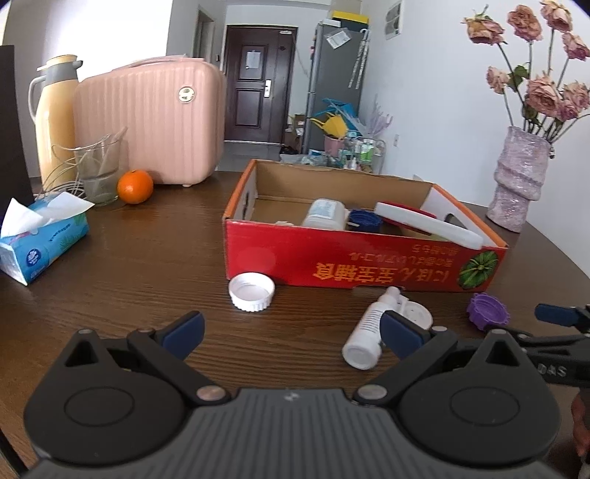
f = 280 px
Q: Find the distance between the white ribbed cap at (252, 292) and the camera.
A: Depth: 25 centimetres.
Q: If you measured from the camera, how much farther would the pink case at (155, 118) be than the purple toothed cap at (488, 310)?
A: By about 16 centimetres.
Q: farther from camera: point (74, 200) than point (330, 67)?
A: no
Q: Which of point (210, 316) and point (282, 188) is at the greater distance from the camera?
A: Point (282, 188), by depth.
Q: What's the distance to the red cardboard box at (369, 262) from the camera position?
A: I'd estimate 26 centimetres.
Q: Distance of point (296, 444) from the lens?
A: Around 4 centimetres.
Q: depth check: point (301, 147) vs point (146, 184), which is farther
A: Farther: point (301, 147)
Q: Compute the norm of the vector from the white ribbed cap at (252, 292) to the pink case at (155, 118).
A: Just about 36 centimetres.
